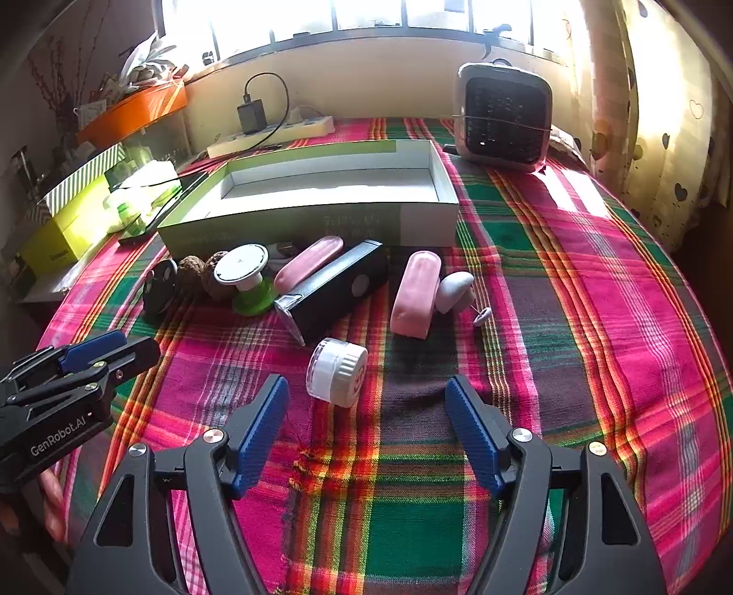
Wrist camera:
Compute the depth of the spot at <519, 361> in camera coordinates. I need it in centimeters.
12.8 cm.
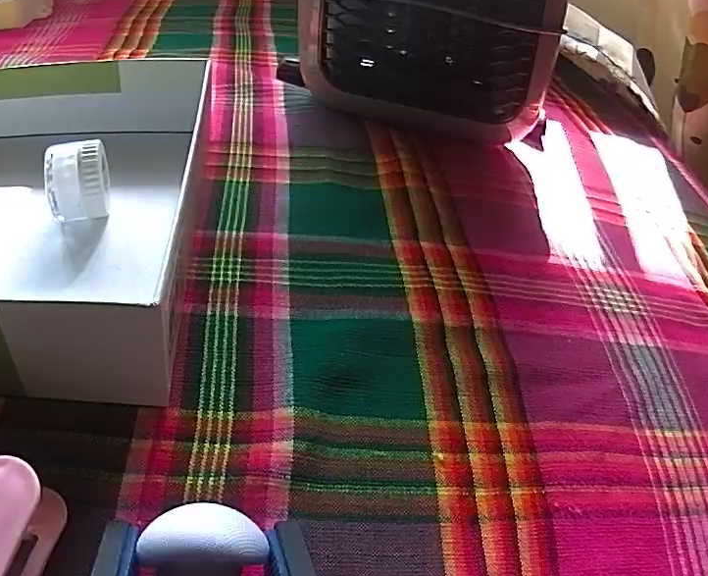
Compute the depth of the spot at <217, 398> in camera coordinates. I need it in centimeters.
15.0 cm.
